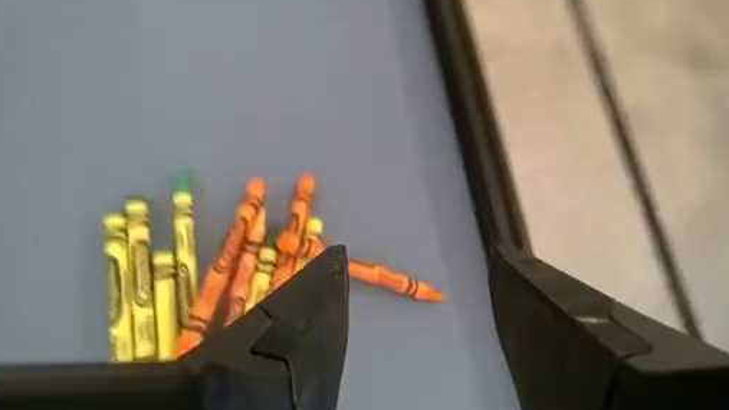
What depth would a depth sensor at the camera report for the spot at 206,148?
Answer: 9.1 inches
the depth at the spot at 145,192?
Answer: 8.5 inches
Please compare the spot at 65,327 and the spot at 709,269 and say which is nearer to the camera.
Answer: The spot at 65,327
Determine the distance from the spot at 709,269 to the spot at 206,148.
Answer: 71.8 inches
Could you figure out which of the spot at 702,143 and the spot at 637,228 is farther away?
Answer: The spot at 702,143
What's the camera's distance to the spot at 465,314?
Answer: 9.9 inches
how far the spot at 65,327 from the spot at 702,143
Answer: 82.3 inches
